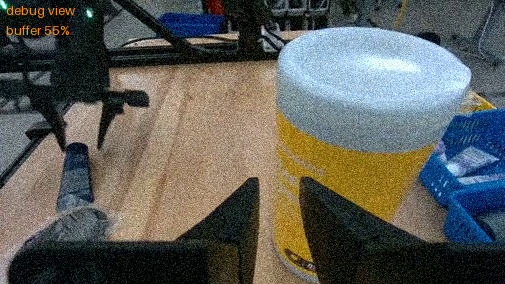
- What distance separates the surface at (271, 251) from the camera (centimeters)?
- around 28.7cm
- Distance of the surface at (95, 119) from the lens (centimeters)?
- around 48.1cm
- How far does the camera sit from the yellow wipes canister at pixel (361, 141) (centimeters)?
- around 13.2cm
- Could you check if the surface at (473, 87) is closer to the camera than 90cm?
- no
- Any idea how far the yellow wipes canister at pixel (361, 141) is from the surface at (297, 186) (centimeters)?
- around 6.2cm
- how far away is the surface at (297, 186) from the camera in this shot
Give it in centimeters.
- around 18.0cm
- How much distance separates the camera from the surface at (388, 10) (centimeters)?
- around 331.7cm
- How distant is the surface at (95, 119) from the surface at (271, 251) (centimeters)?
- around 40.0cm
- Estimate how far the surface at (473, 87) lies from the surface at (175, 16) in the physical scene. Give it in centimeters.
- around 253.5cm
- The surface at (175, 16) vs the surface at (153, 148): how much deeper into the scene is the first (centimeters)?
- around 192.2cm
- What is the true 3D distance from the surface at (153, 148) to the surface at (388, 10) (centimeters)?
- around 385.4cm
